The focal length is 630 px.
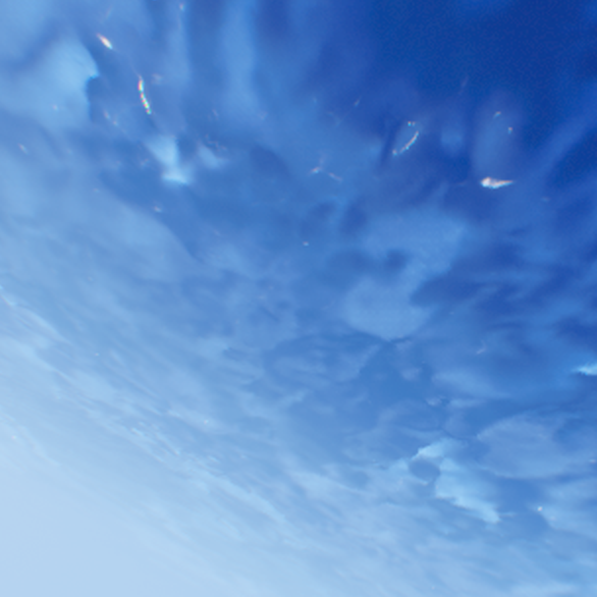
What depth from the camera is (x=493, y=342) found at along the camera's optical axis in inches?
416

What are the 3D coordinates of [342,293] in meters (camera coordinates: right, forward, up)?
(0.91, 11.90, 0.04)

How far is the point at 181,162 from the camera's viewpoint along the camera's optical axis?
37.7ft

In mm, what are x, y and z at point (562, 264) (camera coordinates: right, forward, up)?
(3739, 8430, 482)

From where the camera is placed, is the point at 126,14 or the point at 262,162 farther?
the point at 262,162

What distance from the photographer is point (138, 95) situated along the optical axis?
10775mm

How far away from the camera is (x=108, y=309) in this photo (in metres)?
18.4

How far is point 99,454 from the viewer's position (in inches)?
1410

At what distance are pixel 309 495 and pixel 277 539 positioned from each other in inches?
398

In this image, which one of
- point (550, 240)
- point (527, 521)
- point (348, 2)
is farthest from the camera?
point (527, 521)

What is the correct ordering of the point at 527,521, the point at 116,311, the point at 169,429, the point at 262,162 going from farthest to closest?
1. the point at 169,429
2. the point at 116,311
3. the point at 527,521
4. the point at 262,162

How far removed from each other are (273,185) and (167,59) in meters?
2.23

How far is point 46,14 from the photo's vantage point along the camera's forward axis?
1054 centimetres

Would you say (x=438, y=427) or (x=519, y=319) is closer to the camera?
(x=519, y=319)

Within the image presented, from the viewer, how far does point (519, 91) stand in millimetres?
7007

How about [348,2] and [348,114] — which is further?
[348,114]

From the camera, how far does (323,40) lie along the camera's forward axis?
8.05 metres

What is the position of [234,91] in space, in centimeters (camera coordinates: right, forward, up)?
(-78, 953, 283)

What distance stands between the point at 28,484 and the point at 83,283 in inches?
2102

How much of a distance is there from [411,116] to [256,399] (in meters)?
11.7

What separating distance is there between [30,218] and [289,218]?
8005 millimetres

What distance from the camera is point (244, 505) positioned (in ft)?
96.6

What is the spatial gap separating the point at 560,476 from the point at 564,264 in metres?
6.54
